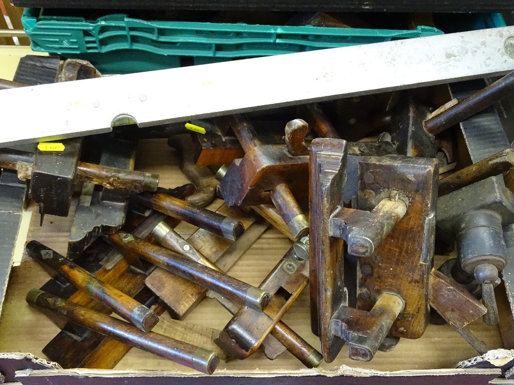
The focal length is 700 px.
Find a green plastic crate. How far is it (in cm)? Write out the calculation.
Position in the image: (185, 39)
Endpoints: (28, 36), (441, 33)
Size in pixels = √((441 - 28)² + (36 - 33)²) = 413 px
Real size ≈ 52.0 cm
Depth = focal length × real size / size in pixels = 700 × 52.0 / 413 = 88.1 cm
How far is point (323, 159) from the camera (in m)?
0.685
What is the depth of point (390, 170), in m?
0.722
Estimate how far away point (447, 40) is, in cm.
87.0
